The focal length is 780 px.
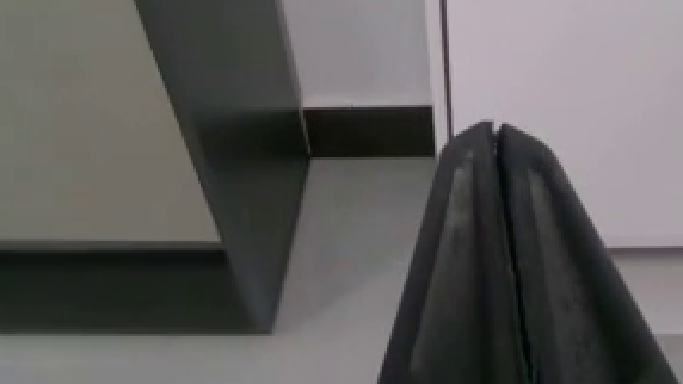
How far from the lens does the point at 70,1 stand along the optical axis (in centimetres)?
51.1

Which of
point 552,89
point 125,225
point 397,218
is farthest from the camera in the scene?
point 397,218

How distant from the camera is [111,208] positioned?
64.3cm

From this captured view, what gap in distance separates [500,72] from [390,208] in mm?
343

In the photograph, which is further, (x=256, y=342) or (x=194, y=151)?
(x=256, y=342)

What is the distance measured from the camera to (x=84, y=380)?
2.424 ft

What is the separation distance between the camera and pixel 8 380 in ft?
2.46

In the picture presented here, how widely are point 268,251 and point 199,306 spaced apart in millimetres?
84

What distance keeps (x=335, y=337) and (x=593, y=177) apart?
295 millimetres

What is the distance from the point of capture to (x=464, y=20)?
0.48 metres

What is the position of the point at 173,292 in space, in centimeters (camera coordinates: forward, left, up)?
(76.2, 15.6, -9.5)

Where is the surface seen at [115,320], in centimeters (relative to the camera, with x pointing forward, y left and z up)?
(75.7, 20.7, -12.0)

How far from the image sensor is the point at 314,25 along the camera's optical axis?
2.600 feet

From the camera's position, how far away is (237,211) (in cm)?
66.3

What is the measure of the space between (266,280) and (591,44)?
0.37m

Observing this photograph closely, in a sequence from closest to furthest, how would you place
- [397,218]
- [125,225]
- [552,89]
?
1. [552,89]
2. [125,225]
3. [397,218]

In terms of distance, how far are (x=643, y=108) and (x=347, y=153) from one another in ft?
1.41

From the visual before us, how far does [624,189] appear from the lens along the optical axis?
56.4cm

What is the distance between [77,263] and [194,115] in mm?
294

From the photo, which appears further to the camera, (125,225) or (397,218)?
(397,218)

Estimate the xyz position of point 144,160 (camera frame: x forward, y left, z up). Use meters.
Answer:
(0.601, 0.144, 0.023)

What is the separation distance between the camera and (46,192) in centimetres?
63.8

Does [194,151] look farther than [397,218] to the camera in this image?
No
